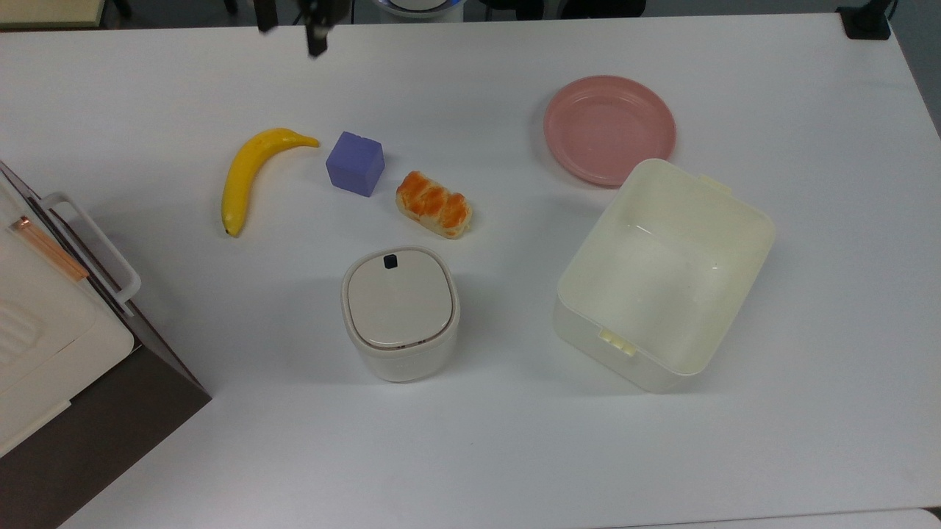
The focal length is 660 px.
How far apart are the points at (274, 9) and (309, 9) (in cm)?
7.7
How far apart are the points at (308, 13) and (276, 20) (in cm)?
8.1
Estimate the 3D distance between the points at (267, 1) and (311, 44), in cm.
6.4
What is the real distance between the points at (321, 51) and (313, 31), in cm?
2.2
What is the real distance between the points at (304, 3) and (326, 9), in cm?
2.5
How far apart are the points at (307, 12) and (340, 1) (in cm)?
3.6
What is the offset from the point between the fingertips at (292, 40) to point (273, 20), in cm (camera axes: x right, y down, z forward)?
-2.0, -2.1, 0.3
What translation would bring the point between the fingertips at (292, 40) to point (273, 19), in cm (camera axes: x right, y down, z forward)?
-1.9, -2.2, 0.2
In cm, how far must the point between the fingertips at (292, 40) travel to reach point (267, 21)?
3.0
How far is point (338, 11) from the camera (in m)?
0.595
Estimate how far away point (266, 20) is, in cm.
64.2
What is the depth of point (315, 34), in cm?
61.3
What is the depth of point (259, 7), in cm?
62.6
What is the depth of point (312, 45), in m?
0.624
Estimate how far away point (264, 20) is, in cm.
64.0
